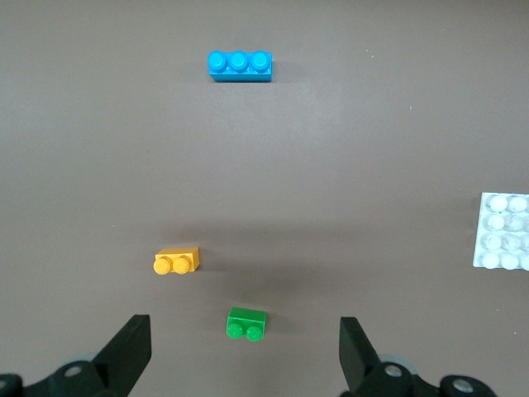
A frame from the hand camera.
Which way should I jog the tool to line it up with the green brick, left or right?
left

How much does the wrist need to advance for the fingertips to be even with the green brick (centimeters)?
approximately 35.1 centimeters

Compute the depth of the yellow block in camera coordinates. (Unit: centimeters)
approximately 50.3 centimeters

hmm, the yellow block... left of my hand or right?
left

